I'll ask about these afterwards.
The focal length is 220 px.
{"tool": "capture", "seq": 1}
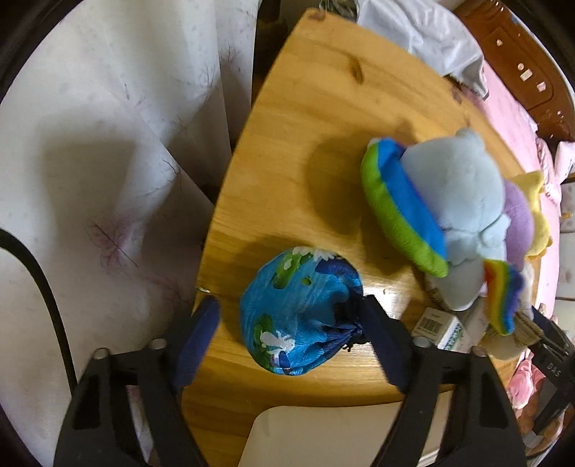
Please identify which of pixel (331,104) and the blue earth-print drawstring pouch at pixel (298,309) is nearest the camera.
the blue earth-print drawstring pouch at pixel (298,309)
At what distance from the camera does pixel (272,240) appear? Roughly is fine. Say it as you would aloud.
twelve centimetres
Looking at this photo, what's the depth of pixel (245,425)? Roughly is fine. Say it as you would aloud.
eleven centimetres
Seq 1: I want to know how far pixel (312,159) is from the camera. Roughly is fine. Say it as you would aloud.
thirteen centimetres
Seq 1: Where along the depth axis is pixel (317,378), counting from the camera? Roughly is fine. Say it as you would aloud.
thirteen centimetres
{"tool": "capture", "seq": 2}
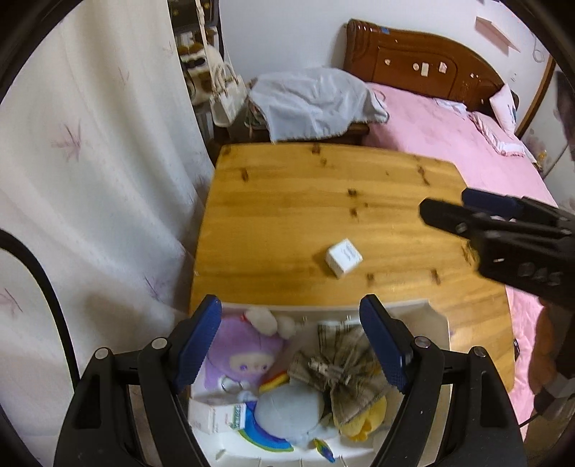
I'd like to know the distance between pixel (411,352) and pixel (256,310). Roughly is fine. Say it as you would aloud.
twenty centimetres
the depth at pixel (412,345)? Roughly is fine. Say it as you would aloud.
seven centimetres
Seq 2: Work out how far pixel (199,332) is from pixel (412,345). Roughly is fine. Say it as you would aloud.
nine centimetres
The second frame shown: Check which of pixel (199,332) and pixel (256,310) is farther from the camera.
pixel (256,310)
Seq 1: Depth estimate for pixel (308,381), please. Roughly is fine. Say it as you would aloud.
twelve centimetres
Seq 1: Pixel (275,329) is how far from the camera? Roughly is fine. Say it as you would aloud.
nine centimetres
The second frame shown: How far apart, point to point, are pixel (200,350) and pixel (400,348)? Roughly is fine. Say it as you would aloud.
eight centimetres
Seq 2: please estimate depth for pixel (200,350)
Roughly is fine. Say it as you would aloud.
eight centimetres
